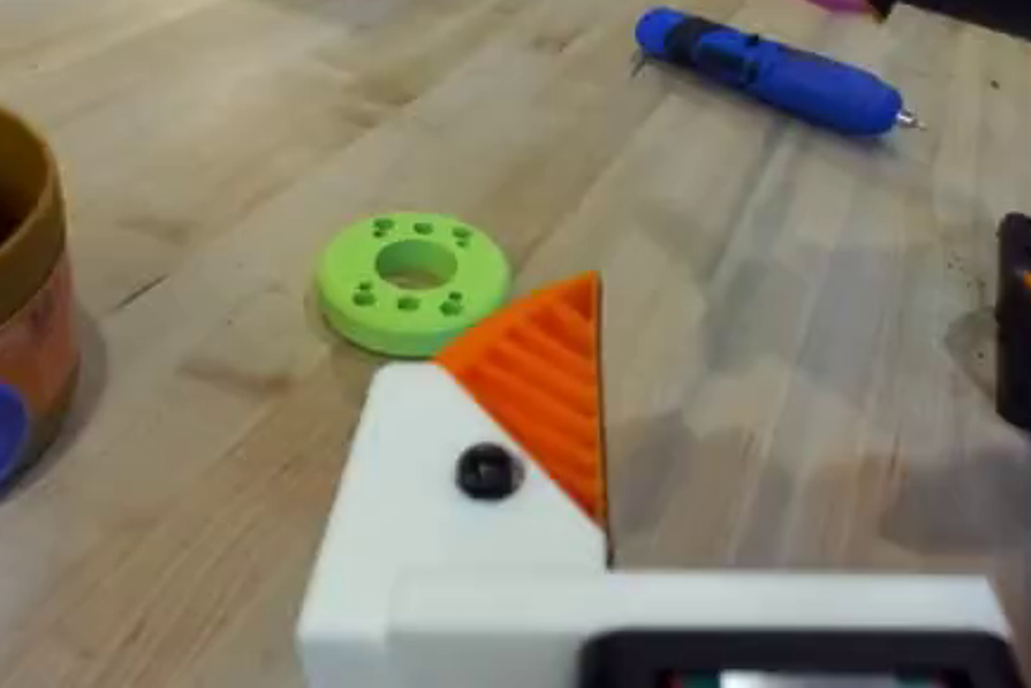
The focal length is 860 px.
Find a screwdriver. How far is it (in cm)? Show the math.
Pixel: (830, 93)
Endpoints: (635, 29), (918, 123)
Apparent span = √((918 − 635)² + (123 − 29)²) = 298 px
Physical span ≈ 22.9 cm
Distance = focal length × physical span ÷ apparent span = 860 × 22.9 ÷ 298 = 66.1 cm
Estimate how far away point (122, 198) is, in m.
0.434
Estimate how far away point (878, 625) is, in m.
0.096
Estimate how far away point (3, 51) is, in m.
0.522
